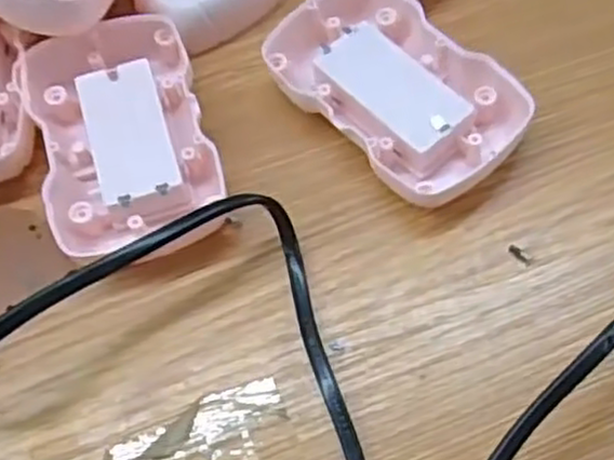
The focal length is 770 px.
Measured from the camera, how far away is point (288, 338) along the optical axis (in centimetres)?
23.9

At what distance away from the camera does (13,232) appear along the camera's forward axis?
0.887ft

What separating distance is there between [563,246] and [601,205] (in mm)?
20

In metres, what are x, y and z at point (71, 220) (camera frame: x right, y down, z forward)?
(-0.072, -0.002, 0.255)

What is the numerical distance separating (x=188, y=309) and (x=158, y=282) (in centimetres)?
1.4

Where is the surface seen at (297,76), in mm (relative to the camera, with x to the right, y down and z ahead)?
(-2, -52, 277)

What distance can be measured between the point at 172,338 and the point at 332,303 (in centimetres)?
5.1

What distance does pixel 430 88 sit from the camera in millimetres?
260

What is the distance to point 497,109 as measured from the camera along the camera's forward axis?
264 mm

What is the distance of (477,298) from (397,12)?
0.109 metres

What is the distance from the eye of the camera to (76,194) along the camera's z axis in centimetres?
26.4

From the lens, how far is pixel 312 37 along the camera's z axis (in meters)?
0.281

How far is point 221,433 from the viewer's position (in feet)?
0.745

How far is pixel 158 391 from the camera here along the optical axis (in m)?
0.237

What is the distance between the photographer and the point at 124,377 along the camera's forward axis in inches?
9.47

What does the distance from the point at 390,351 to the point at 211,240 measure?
71mm

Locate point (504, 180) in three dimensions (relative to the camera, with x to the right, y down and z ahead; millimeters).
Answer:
(67, -16, 256)
